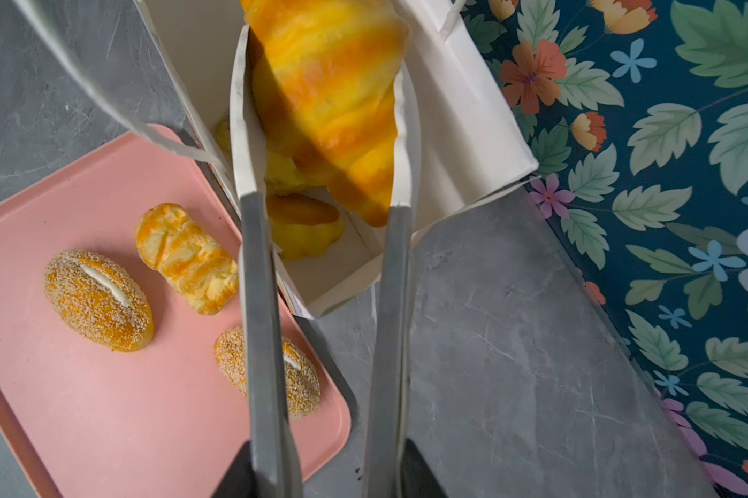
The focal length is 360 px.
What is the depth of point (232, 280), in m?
0.350
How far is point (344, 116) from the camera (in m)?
0.124
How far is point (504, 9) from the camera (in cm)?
38.8
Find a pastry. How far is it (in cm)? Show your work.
Pixel: (96, 297)
Edge pixels: (55, 256), (145, 346)
Apparent size = √((145 − 55)² + (346 − 256)²) = 127 px
Actual size ≈ 11.3 cm
Distance from the camera = focal length × actual size / apparent size = 360 × 11.3 / 127 = 32.0 cm
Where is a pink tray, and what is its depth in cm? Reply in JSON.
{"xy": [124, 430], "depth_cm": 35.0}
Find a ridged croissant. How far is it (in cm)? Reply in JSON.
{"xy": [327, 28], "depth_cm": 12.0}
